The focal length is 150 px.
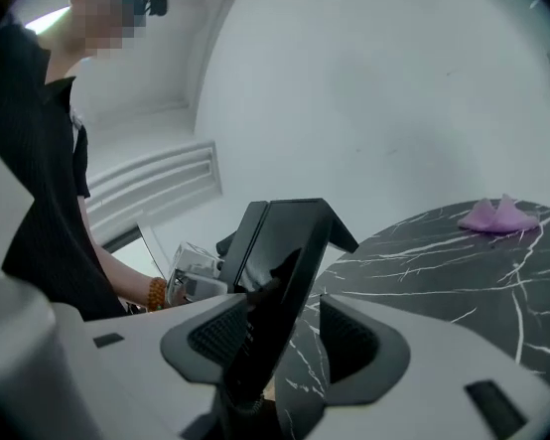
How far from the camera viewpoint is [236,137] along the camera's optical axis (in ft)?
3.778

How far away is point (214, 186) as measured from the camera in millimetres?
1850

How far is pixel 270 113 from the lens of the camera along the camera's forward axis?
82.0 centimetres

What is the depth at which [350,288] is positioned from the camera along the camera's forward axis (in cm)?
39.1

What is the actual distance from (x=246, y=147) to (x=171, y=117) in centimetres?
172.8

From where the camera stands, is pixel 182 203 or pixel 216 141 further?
pixel 182 203

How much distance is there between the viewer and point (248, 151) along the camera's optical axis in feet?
3.691

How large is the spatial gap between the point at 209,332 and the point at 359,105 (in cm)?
78.8

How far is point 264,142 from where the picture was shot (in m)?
0.964

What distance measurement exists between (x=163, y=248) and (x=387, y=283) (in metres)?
1.796

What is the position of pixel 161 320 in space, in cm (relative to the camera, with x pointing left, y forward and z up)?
(5.6, 5.5, -4.9)

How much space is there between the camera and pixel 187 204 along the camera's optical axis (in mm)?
1623

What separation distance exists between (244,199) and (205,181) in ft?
2.432

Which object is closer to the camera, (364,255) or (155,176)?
(364,255)

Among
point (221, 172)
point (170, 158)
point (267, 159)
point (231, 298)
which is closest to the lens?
point (231, 298)

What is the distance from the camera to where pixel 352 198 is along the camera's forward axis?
0.698m

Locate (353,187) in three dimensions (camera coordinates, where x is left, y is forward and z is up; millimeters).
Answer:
(-385, 672, 161)

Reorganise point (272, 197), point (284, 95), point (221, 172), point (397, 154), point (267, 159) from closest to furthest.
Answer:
point (397, 154) < point (284, 95) < point (267, 159) < point (272, 197) < point (221, 172)

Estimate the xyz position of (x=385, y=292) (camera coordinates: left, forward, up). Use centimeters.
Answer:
(-26.9, 29.3, -17.7)

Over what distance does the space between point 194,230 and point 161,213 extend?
0.432 m

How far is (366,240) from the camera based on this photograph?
59.3cm

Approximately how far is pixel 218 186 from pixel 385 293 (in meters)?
1.917

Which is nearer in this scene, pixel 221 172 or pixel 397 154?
pixel 397 154
